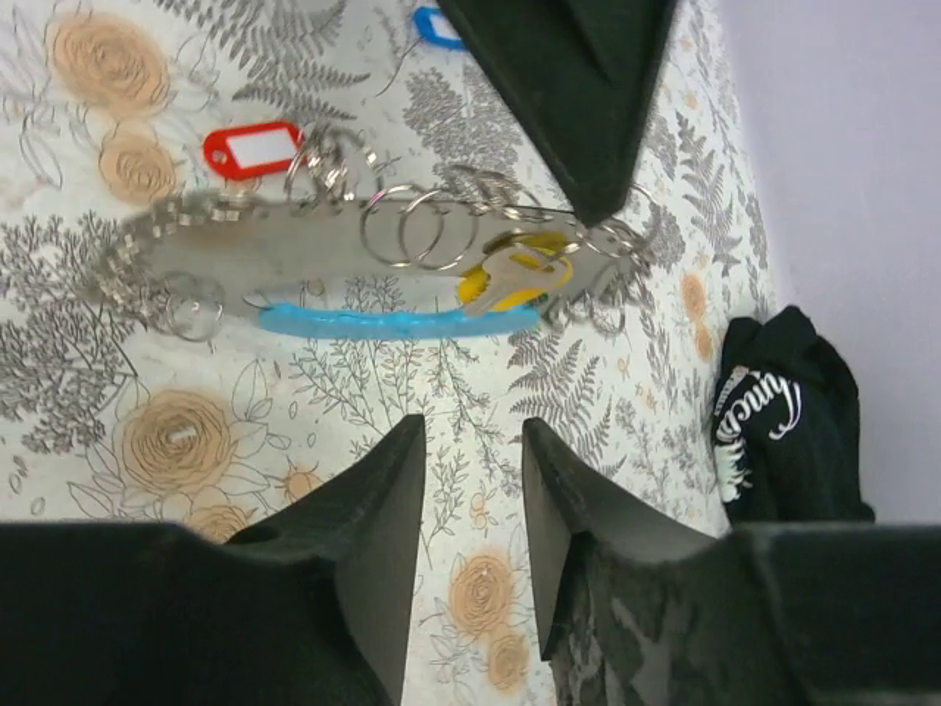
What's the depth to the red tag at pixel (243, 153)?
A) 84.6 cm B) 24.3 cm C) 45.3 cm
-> B)
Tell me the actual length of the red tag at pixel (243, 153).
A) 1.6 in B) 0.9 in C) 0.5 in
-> A)
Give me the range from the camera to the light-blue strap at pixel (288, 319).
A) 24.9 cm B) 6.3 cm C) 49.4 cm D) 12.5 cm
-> A)
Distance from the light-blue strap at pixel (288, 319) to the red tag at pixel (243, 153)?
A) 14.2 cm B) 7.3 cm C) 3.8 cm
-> B)
